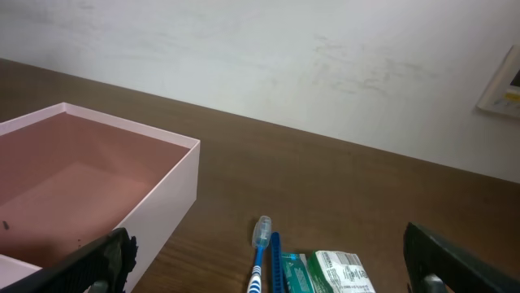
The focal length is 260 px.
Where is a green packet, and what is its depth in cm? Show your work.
Pixel: (293, 260)
Endpoints: (285, 275), (307, 270)
Span in the image = √((307 - 285)² + (275 - 270)²) = 23 px
Real span ≈ 2.4 cm
Depth = focal length × real span / span in the image = 260 × 2.4 / 23 = 27.1 cm
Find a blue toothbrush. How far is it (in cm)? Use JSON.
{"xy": [262, 227], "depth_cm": 31.2}
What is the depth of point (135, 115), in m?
0.55
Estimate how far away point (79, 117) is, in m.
0.34
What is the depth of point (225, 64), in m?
0.60
